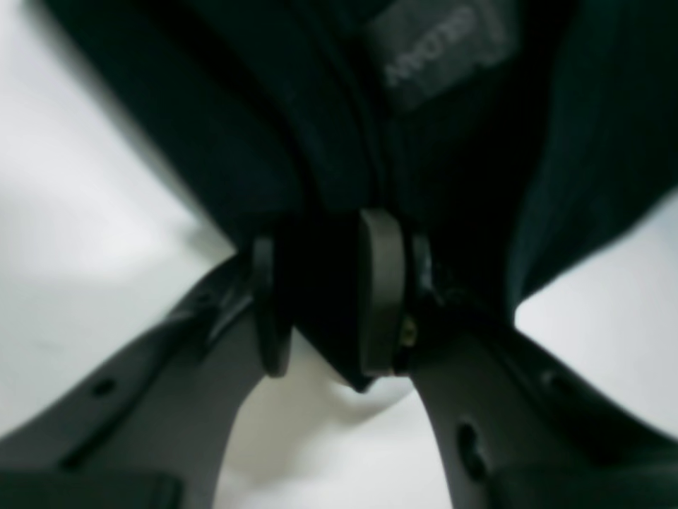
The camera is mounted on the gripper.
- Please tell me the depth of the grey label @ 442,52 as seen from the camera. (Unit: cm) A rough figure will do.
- 12 centimetres
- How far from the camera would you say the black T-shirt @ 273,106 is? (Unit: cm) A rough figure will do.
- 11 centimetres
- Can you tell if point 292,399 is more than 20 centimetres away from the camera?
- no
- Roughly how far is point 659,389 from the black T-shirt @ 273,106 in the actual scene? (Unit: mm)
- 172 millimetres
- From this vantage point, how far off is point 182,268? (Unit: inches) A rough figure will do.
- 5 inches
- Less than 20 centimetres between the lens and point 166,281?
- yes
